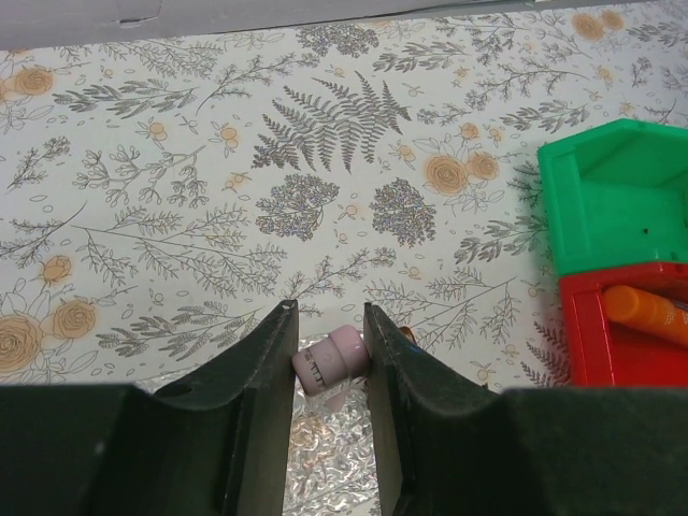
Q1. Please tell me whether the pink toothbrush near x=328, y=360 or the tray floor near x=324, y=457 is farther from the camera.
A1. The tray floor

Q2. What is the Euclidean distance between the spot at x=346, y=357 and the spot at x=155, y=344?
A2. About 21.4 cm

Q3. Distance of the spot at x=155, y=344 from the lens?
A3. About 29.2 cm

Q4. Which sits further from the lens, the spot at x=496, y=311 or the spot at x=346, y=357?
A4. The spot at x=496, y=311

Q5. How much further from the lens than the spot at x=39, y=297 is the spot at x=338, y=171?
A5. About 7.4 cm

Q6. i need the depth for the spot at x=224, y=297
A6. About 31.1 cm

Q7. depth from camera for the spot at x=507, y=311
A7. About 35.0 cm

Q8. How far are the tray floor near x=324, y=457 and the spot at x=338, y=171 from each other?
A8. About 22.4 cm

